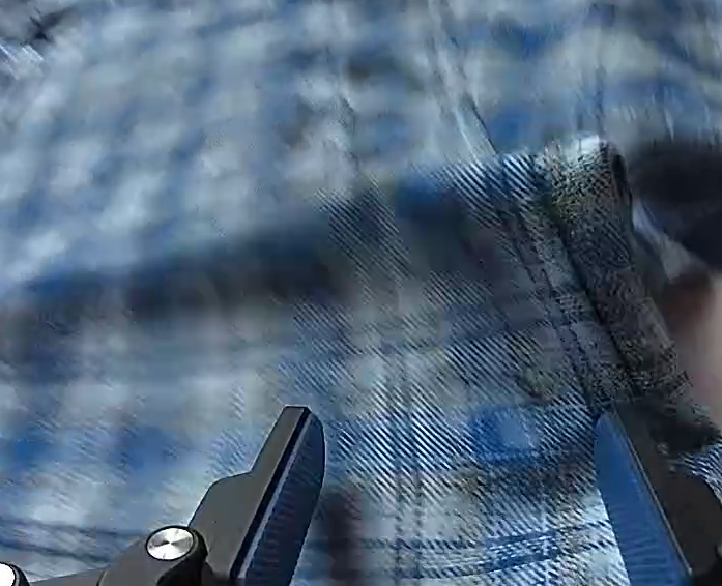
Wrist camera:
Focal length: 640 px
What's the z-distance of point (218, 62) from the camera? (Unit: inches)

Estimated at 10.7 in.

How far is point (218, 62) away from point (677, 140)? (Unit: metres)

approx 0.207 m

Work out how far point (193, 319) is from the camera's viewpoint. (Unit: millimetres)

Looks like 174 mm.

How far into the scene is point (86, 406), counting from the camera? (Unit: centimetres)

Roughly 17.0 cm.

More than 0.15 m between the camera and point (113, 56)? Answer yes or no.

Yes.

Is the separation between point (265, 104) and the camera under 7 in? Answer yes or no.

No.

